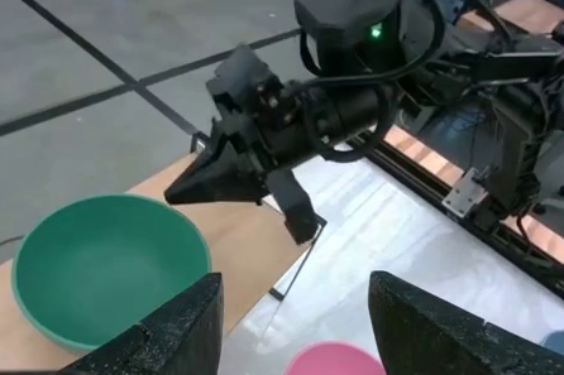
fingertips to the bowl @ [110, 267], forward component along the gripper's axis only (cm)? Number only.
22.5
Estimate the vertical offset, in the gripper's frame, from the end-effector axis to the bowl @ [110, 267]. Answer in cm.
down 10.6
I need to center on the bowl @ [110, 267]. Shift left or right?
left
